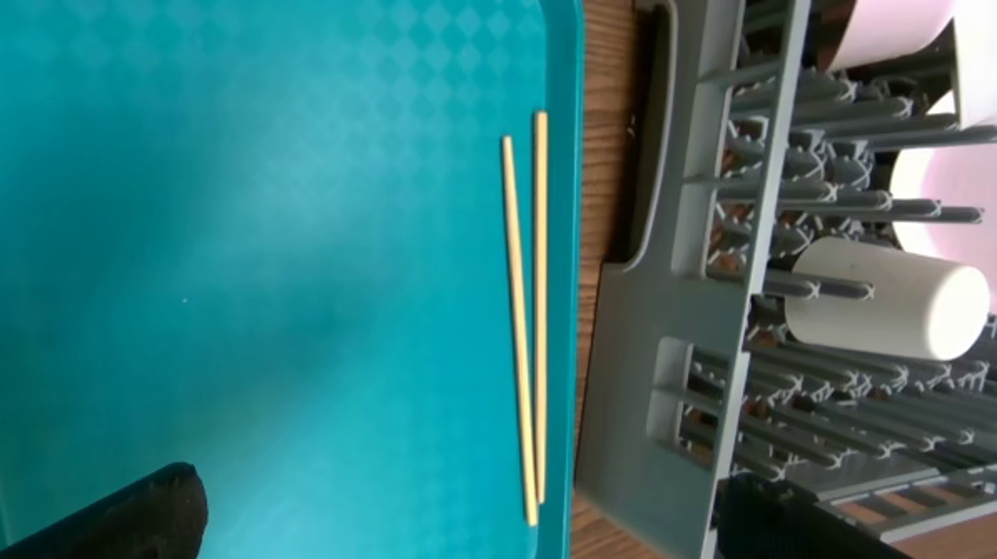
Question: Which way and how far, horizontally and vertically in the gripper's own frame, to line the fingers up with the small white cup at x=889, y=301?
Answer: 25.0 cm to the right and 6.6 cm down

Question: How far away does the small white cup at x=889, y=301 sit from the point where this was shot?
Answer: Approx. 31.5 cm

